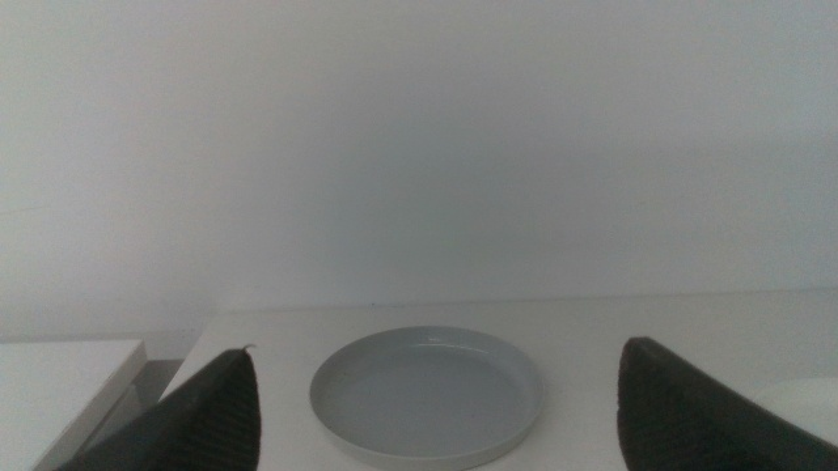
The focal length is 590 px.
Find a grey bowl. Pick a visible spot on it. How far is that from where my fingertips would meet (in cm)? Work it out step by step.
Where the fingertips would meet: pixel (444, 380), depth: about 11.9 cm
Grey bowl: pixel (426, 393), depth: about 48.3 cm
Ahead = object depth - fingertip depth = 48.3 - 11.9 = 36.4 cm
Right of the fingertips: about -0.3 cm
Down from the fingertips: about 9.8 cm
Total distance = sqrt(ahead^2 + right^2 + down^2) = sqrt(36.4^2 + (-0.3)^2 + 9.8^2) = 37.7 cm
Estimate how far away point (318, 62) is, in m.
0.57
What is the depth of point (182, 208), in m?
0.61
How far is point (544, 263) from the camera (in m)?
0.65
